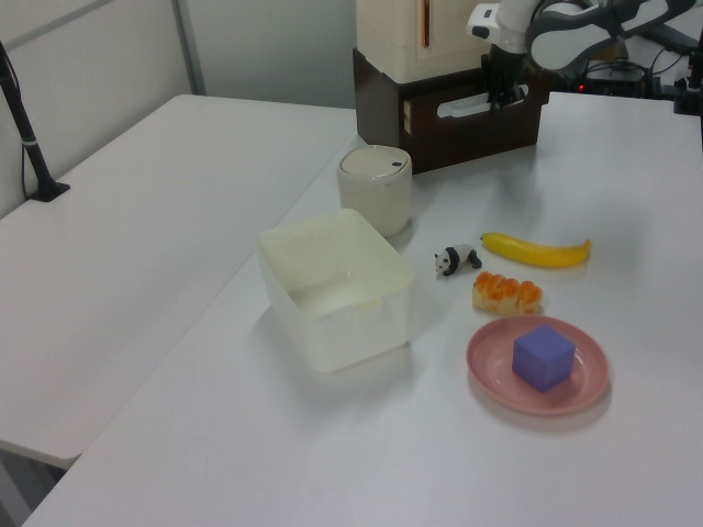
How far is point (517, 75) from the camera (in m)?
1.253
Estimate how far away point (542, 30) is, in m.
1.042
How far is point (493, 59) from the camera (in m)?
1.244
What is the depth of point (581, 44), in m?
1.024
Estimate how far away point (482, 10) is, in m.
1.208
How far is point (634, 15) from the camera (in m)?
0.962
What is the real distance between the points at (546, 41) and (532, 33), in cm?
3.2
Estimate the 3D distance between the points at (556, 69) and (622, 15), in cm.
13.1
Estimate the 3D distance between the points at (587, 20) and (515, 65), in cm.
23.6
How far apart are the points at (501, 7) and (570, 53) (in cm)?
18.8
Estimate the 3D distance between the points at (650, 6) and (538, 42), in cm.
16.8
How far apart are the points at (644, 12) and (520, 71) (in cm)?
31.1
